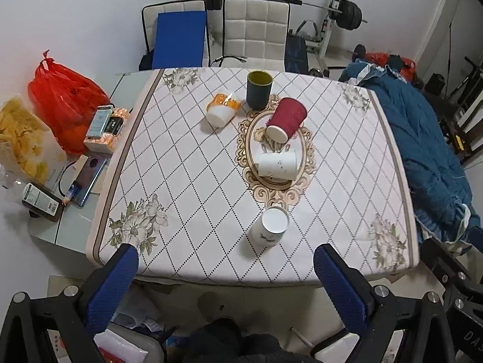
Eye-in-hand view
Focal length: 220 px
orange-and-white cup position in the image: x=222, y=109
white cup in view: Yes
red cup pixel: x=285, y=119
